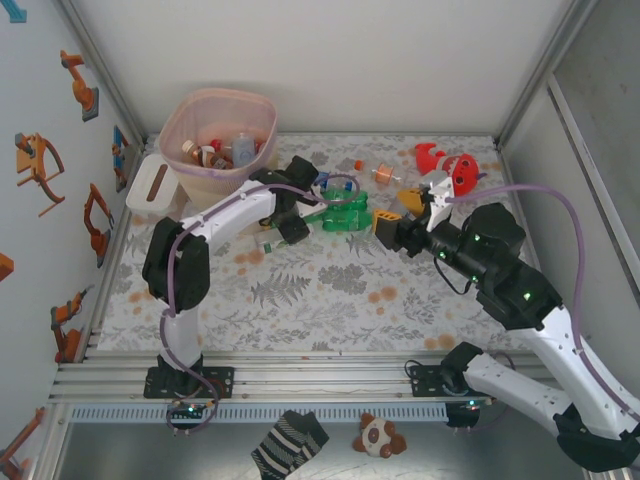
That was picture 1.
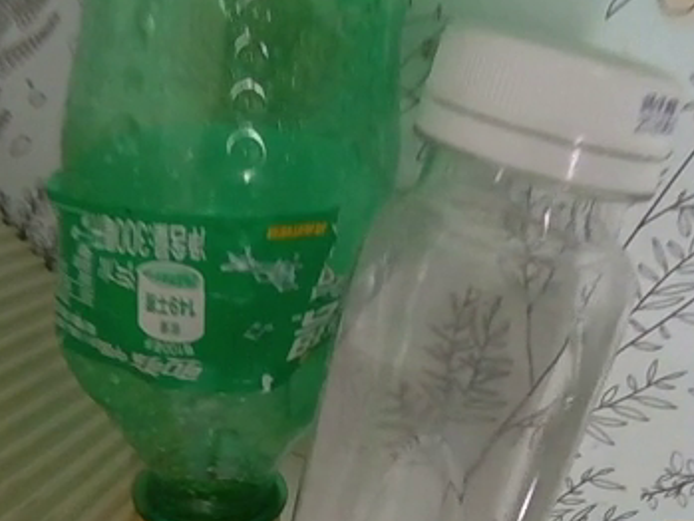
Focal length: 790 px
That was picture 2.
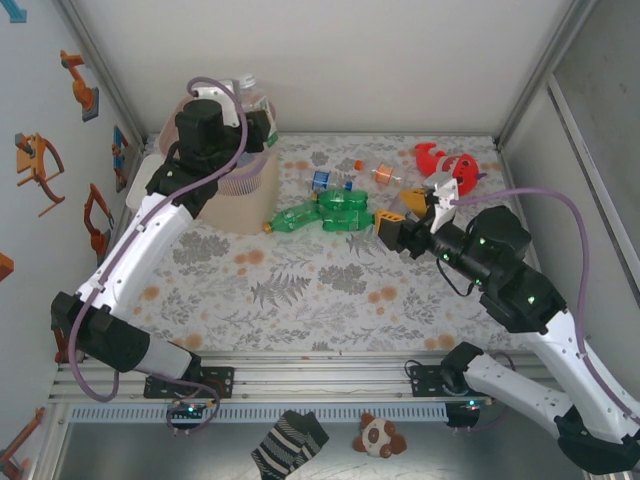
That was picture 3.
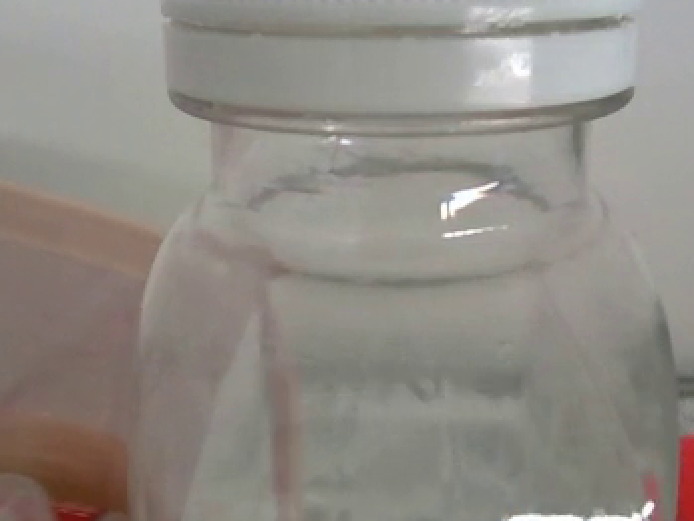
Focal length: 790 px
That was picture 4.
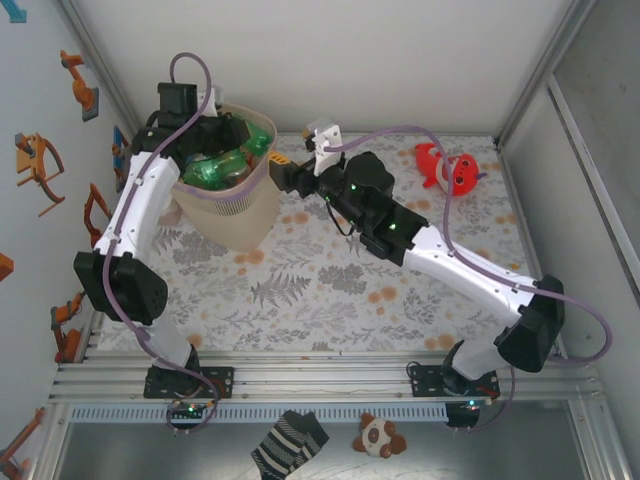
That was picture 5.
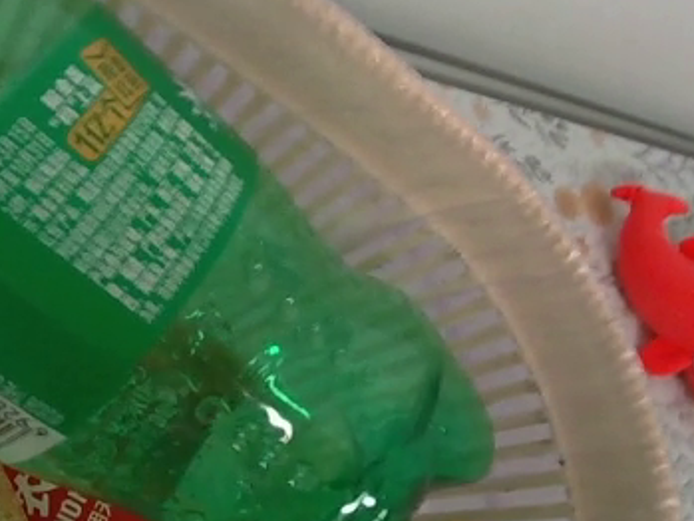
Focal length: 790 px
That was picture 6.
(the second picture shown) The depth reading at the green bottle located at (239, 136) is 0.122 metres.
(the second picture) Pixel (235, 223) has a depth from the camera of 0.122 metres.
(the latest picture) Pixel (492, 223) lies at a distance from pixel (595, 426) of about 0.041 metres.
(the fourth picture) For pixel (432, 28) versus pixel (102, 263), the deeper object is pixel (102, 263).
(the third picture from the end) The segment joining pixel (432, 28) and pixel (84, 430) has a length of 0.279 metres.
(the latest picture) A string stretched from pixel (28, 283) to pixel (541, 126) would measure 0.589 metres.
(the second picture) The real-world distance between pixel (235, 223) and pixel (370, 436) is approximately 0.040 metres.
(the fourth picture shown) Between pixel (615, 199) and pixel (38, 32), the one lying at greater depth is pixel (615, 199).
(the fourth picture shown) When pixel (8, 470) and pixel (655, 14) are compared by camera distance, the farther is pixel (655, 14).
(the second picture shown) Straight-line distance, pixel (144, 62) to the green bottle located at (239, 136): 0.019 metres.
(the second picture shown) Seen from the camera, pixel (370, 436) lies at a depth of 0.126 metres.
